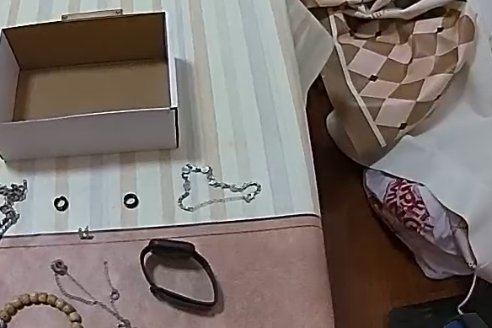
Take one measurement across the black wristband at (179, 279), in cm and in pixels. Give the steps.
True size ≈ 5.9 cm
Opposite edges: (179, 240), (179, 308)
Size in pixels = 308 − 240 = 68 px
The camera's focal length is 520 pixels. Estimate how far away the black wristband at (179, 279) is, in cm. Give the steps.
Depth = focal length × true size / size in pixels = 520 × 5.9 / 68 = 45.1 cm
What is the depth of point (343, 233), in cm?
96.6
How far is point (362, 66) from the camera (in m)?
0.912
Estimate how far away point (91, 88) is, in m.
0.543
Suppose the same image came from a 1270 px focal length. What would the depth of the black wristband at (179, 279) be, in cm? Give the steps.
Depth = focal length × true size / size in pixels = 1270 × 5.9 / 68 = 110.2 cm
